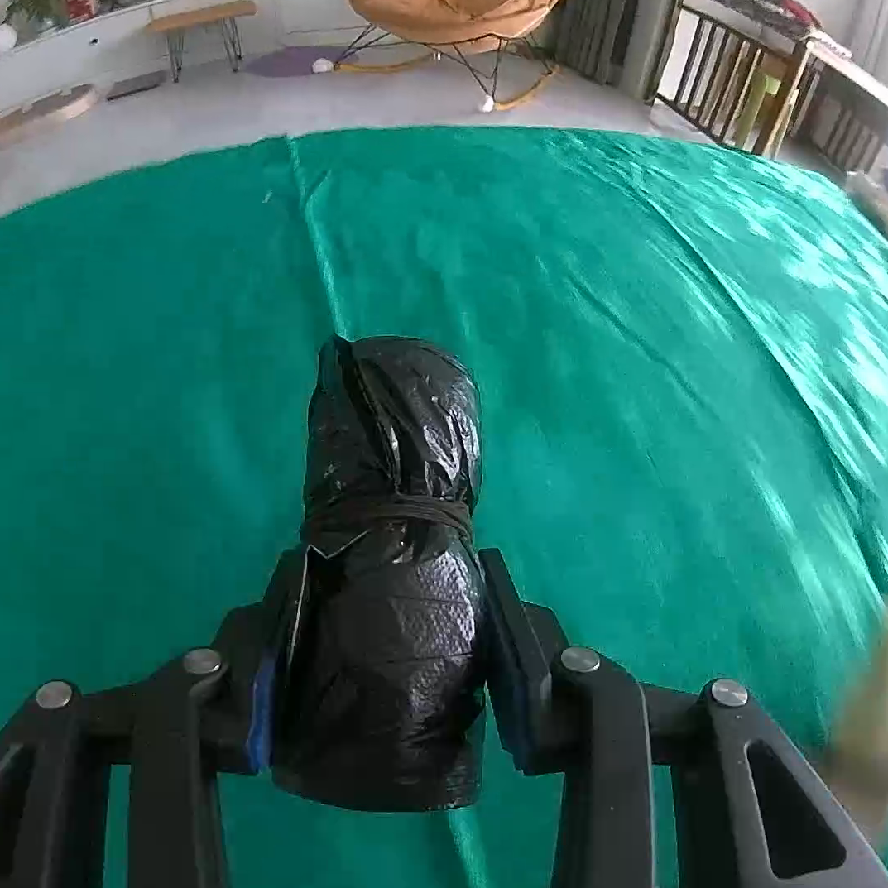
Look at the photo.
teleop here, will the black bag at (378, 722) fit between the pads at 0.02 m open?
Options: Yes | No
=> No
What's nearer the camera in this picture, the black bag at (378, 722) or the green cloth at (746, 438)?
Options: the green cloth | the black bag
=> the black bag
